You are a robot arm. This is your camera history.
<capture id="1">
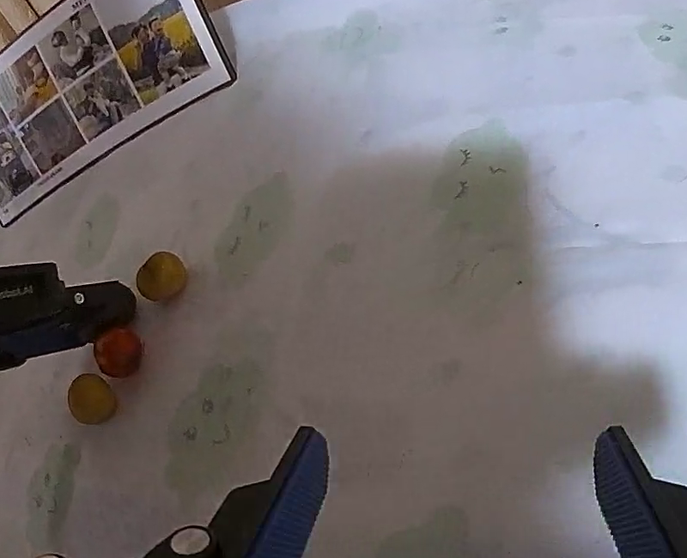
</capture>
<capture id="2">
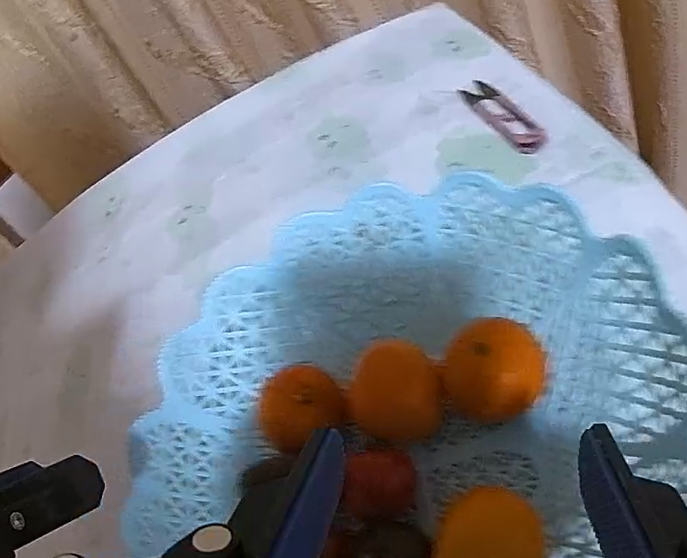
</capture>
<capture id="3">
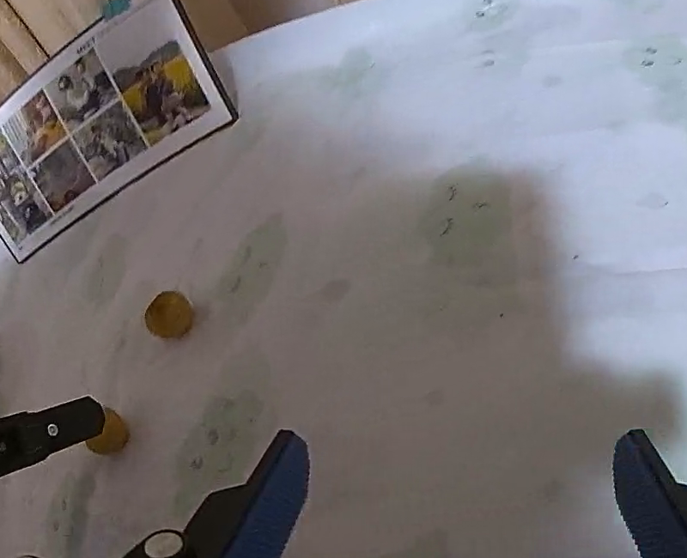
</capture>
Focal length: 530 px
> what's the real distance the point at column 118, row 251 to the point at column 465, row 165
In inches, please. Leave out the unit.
11
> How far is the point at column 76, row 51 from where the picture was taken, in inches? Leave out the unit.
15
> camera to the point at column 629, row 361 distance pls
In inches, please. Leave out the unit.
7
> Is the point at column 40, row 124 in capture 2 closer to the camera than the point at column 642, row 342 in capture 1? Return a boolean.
false
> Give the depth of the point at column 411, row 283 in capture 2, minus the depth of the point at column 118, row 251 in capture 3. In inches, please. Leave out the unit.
-6
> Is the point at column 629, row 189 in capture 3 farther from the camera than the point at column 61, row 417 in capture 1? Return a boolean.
false
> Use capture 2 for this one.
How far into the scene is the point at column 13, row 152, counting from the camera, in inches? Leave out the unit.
25
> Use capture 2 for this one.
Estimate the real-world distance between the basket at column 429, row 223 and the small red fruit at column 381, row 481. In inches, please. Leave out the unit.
4
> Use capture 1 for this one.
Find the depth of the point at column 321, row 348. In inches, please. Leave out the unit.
9
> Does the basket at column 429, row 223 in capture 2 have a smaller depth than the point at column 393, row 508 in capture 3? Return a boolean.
false
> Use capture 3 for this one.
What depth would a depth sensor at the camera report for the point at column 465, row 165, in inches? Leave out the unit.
11
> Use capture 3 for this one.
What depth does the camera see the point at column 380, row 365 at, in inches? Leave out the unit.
9
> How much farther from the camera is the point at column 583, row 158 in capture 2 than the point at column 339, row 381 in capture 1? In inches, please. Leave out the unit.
2
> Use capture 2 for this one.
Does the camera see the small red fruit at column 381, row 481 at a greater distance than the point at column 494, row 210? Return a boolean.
false
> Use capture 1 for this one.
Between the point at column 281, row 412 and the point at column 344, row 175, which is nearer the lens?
point at column 281, row 412
